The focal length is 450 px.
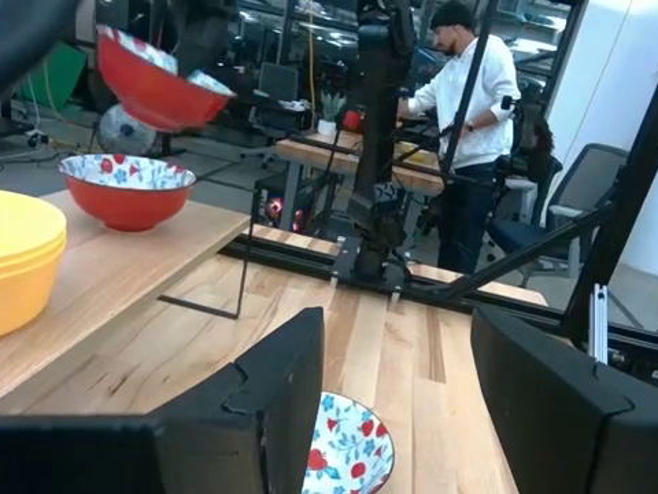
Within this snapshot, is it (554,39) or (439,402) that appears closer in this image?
(439,402)

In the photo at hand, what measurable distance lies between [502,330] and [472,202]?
213.5 centimetres

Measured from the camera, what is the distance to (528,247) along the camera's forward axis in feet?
2.314

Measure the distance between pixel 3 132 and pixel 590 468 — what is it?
4.713 metres

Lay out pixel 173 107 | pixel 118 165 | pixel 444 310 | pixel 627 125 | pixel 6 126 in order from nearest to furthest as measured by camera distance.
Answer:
pixel 173 107
pixel 118 165
pixel 444 310
pixel 627 125
pixel 6 126

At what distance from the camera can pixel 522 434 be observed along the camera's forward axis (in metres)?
0.079

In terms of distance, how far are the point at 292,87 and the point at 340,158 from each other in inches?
89.66

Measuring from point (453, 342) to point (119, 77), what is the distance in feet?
1.743

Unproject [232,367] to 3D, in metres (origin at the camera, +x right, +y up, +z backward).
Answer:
(-0.016, -0.020, -0.074)

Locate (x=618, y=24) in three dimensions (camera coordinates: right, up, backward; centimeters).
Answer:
(214.1, 164.8, -311.3)

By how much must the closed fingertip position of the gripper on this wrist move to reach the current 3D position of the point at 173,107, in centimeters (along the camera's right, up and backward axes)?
(-14.5, 13.4, -26.6)

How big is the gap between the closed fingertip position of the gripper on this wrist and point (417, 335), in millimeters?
564

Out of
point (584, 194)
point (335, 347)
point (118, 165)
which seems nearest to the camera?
point (118, 165)

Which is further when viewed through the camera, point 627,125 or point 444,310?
point 627,125

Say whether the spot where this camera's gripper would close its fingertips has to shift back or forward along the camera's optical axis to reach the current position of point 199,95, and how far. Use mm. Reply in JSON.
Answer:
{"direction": "forward", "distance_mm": 264}

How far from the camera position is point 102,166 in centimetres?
46.0

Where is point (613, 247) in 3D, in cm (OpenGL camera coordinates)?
(45.0, -0.1, -66.7)

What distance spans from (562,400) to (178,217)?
485mm

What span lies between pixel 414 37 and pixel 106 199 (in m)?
0.431

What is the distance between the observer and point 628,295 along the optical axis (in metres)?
3.203

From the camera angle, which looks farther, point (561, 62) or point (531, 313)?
point (561, 62)

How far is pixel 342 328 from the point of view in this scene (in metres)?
0.631

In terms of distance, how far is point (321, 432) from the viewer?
40.8 centimetres

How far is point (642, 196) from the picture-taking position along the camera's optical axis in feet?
2.083

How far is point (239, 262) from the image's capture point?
2.552ft

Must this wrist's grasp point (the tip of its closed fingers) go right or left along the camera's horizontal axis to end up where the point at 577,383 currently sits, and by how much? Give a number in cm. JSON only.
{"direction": "right", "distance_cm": 1.9}

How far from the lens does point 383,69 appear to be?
23.35 inches
